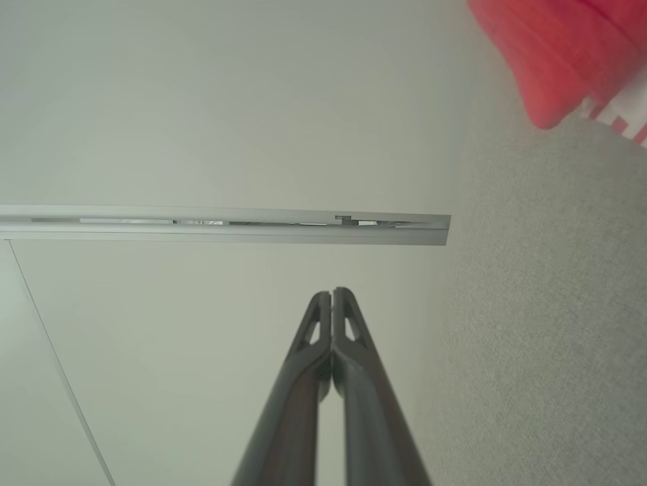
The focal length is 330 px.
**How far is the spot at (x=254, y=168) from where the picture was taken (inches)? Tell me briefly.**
In this image, the depth of the spot at (x=254, y=168) is roughly 21.4 inches.

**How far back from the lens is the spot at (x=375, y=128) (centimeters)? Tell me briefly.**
From the lens, the spot at (x=375, y=128) is about 51.8 centimeters away.

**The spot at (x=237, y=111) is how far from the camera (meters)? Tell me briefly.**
From where the picture was taken, the spot at (x=237, y=111) is about 0.507 meters away.

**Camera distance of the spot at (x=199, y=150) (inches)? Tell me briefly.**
From the lens, the spot at (x=199, y=150) is about 20.6 inches away.

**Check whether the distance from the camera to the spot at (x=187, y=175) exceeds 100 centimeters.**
no

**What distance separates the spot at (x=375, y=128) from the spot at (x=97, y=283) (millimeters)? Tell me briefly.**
The distance separating the spot at (x=375, y=128) and the spot at (x=97, y=283) is roughly 573 millimeters.

